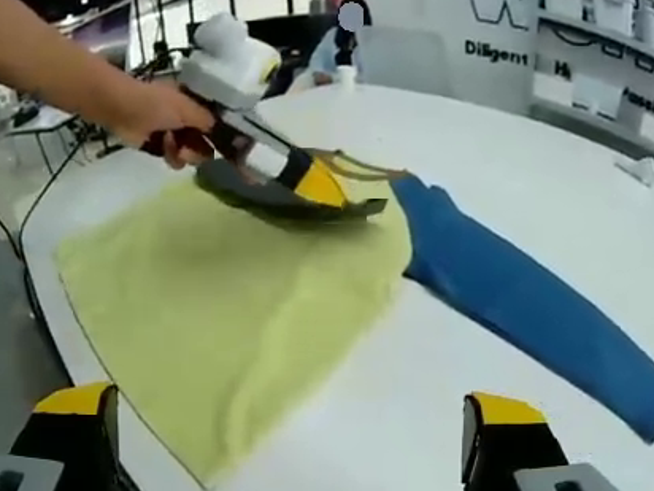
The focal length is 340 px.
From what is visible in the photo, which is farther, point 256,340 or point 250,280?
point 250,280

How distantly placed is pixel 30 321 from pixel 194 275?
195 mm

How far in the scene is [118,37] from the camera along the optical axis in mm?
600

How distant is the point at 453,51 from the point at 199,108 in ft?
8.764

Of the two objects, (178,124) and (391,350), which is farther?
(178,124)

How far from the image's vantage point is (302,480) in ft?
0.513

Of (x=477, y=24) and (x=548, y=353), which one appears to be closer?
(x=548, y=353)

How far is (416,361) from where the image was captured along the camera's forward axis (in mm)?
226

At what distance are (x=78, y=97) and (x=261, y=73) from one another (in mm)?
173

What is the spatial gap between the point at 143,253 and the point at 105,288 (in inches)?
2.40

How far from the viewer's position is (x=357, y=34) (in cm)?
116.6

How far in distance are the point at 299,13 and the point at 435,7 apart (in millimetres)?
1858

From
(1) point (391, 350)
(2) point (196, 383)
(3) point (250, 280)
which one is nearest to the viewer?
(2) point (196, 383)

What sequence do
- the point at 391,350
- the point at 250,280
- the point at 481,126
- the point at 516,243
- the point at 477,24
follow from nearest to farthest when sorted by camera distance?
the point at 391,350 → the point at 250,280 → the point at 516,243 → the point at 481,126 → the point at 477,24

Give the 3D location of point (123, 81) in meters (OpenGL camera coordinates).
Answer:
(-0.182, 0.152, -0.239)

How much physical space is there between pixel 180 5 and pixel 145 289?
18.939 ft

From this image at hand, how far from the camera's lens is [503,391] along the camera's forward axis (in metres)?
0.199

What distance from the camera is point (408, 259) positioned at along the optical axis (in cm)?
31.3

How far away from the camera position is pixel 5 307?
8.64 inches

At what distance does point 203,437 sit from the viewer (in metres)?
0.173

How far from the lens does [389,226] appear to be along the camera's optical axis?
14.22 inches

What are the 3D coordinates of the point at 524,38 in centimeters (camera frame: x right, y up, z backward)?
(153.9, 149.7, -183.6)

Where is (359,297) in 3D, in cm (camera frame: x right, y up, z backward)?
(2.7, -4.3, -27.6)
